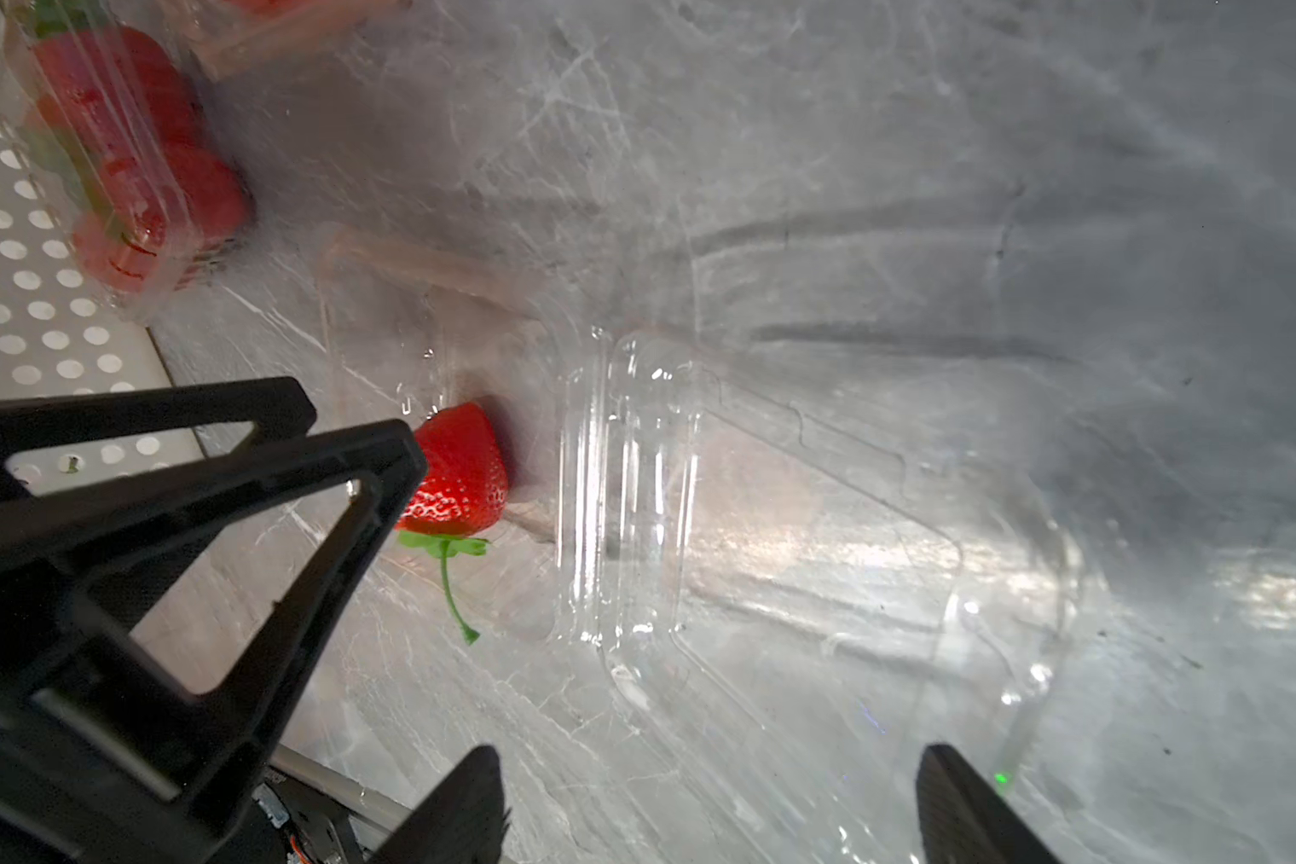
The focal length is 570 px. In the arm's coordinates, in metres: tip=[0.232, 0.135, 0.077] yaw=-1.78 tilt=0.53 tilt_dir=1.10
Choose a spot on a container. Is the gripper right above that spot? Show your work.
Container: pixel (816, 584)
Spot straight below the gripper: (841, 580)
Offset right in the picture ~ -0.007 m
Offset up in the picture ~ -0.002 m
Picture right, in the arm's axes = (cos(yaw), sin(yaw)) = (cos(-1.78), sin(-1.78)) = (-0.208, -0.978)
Picture up, in the arm's axes = (-sin(yaw), cos(yaw)) = (0.978, -0.208)
Move = offset right * picture right + offset up * picture up = -0.007 * (-0.208, -0.978) + (-0.002) * (0.978, -0.208) = (0.000, 0.007) m
New position = tip + move = (0.232, 0.135) + (0.000, 0.007) = (0.232, 0.142) m
Distance to move = sqrt(0.000**2 + 0.007**2) = 0.007 m
Lined up (within 0.02 m)? 0.007 < 0.02, so yes
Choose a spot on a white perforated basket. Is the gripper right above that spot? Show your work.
White perforated basket: pixel (66, 350)
Spot straight below the gripper: (841, 580)
Offset right in the picture ~ -0.401 m
Offset up in the picture ~ 0.025 m
Picture right, in the arm's axes = (cos(yaw), sin(yaw)) = (cos(-1.78), sin(-1.78)) = (-0.208, -0.978)
Picture up, in the arm's axes = (-sin(yaw), cos(yaw)) = (0.978, -0.208)
Move = offset right * picture right + offset up * picture up = -0.401 * (-0.208, -0.978) + 0.025 * (0.978, -0.208) = (0.108, 0.387) m
New position = tip + move = (0.232, 0.135) + (0.108, 0.387) = (0.340, 0.522) m
Distance to move = sqrt(0.108**2 + 0.387**2) = 0.402 m
Lined up (within 0.02 m)? 0.402 >= 0.02, so no
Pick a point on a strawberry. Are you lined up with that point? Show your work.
Strawberry: pixel (458, 502)
Spot straight below the gripper: (841, 580)
Offset right in the picture ~ -0.117 m
Offset up in the picture ~ 0.004 m
Picture right, in the arm's axes = (cos(yaw), sin(yaw)) = (cos(-1.78), sin(-1.78)) = (-0.208, -0.978)
Picture up, in the arm's axes = (-sin(yaw), cos(yaw)) = (0.978, -0.208)
Move = offset right * picture right + offset up * picture up = -0.117 * (-0.208, -0.978) + 0.004 * (0.978, -0.208) = (0.028, 0.114) m
New position = tip + move = (0.232, 0.135) + (0.028, 0.114) = (0.260, 0.249) m
Distance to move = sqrt(0.028**2 + 0.114**2) = 0.117 m
Lined up (within 0.02 m)? 0.117 >= 0.02, so no
